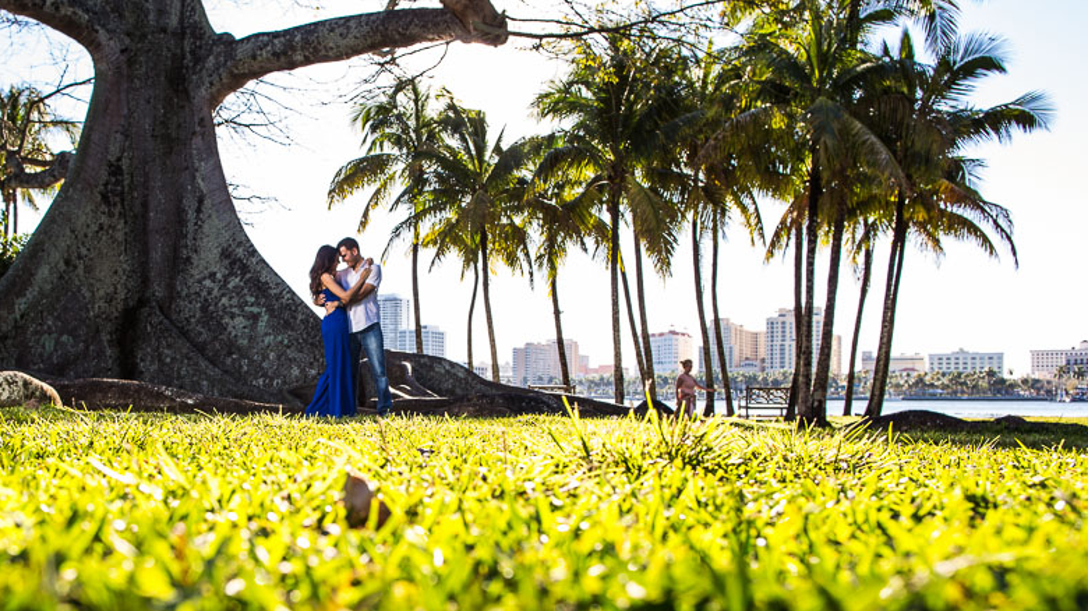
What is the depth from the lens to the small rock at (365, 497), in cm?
205.5
